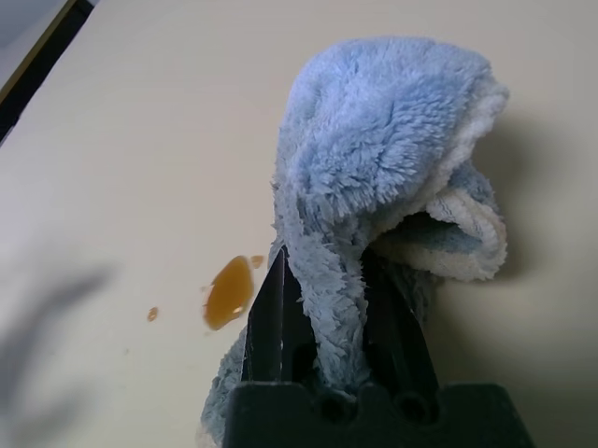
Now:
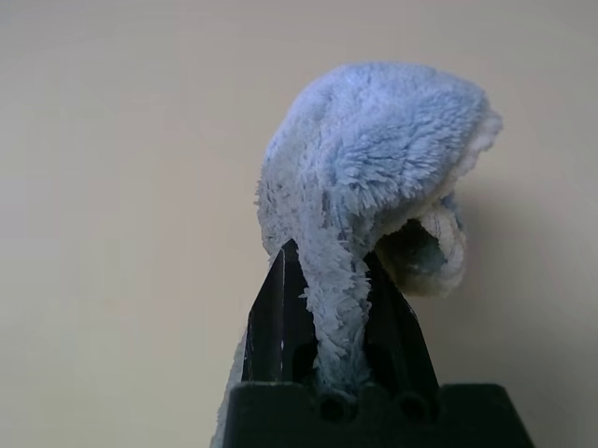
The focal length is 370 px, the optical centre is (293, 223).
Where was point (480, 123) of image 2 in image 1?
moved
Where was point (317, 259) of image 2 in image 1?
moved
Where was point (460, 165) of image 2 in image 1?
moved
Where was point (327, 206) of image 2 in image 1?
moved
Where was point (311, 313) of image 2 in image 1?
on the gripper
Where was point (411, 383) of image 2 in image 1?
on the gripper
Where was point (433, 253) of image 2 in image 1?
moved
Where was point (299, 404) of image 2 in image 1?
on the gripper
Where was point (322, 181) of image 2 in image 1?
moved
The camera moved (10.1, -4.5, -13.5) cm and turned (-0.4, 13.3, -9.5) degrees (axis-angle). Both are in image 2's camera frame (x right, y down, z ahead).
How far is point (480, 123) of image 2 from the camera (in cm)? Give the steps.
In image 1: it moved, so can't triangulate
Estimated depth ≈ 10.1 cm
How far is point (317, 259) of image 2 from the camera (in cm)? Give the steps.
In image 1: it moved, so can't triangulate
Estimated depth ≈ 9.3 cm
